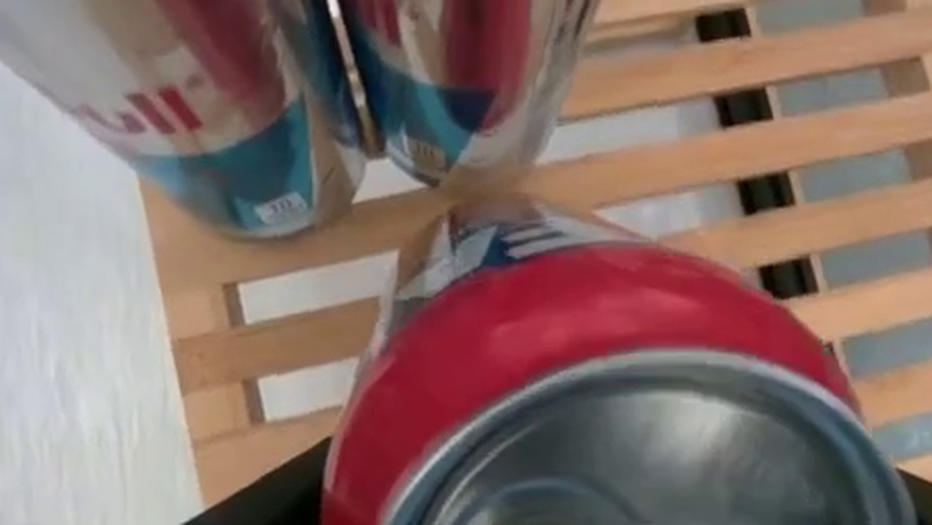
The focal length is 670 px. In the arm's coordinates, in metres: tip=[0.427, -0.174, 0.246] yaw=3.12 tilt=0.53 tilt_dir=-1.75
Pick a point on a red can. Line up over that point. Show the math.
Red can: pixel (569, 346)
Spot straight below the gripper: (572, 476)
Offset right in the image ≈ -0.008 m
Offset up in the image ≈ 0.013 m
Image right, in the arm's axes = (cos(yaw), sin(yaw)) = (cos(3.12), sin(3.12)) = (-1.000, 0.022)
Image up, in the arm's axes = (-sin(yaw), cos(yaw)) = (-0.022, -1.000)
Move = offset right × image right + offset up × image up = -0.008 × (-1.000, 0.022) + 0.013 × (-0.022, -1.000) = (0.008, -0.013) m
Goal = tip + move = (0.427, -0.174) + (0.008, -0.013) = (0.435, -0.187) m
Distance to move = √(0.008² + (-0.013)²) = 0.015 m
Already lined up (within 0.02 m)? 0.015 < 0.02, so yes
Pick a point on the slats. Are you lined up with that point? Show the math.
Slats: pixel (819, 220)
Spot straight below the gripper: (572, 476)
Offset right in the image ≈ 0.090 m
Offset up in the image ≈ 0.075 m
Image right, in the arm's axes = (cos(yaw), sin(yaw)) = (cos(3.12), sin(3.12)) = (-1.000, 0.022)
Image up, in the arm's axes = (-sin(yaw), cos(yaw)) = (-0.022, -1.000)
Move = offset right × image right + offset up × image up = 0.090 × (-1.000, 0.022) + 0.075 × (-0.022, -1.000) = (-0.092, -0.073) m
Goal = tip + move = (0.427, -0.174) + (-0.092, -0.073) = (0.335, -0.247) m
Distance to move = √((-0.092)² + (-0.073)²) = 0.117 m
Lined up (within 0.02 m)? 0.117 ≥ 0.02, so no
